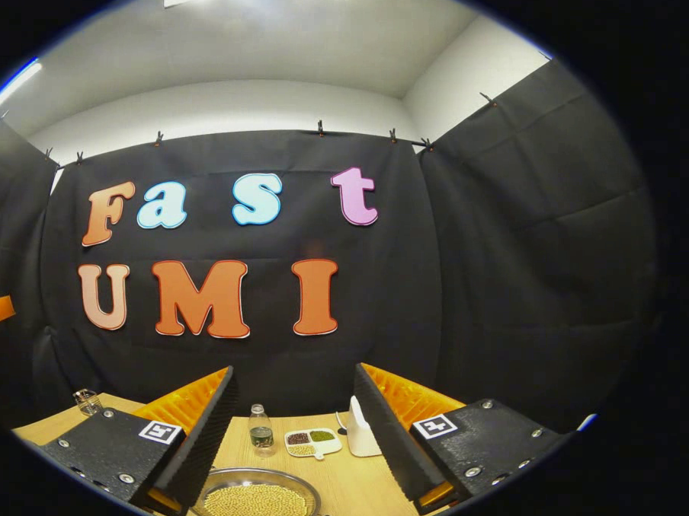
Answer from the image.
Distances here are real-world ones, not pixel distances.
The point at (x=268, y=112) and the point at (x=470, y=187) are 217.6 centimetres apart.
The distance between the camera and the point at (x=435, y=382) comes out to 83.2 centimetres.
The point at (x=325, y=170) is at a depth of 100.1 centimetres.
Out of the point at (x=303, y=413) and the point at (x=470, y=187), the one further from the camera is the point at (x=470, y=187).
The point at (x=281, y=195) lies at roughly 89.2 centimetres from the camera.
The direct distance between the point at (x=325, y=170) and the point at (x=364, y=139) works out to 37.8 centimetres.
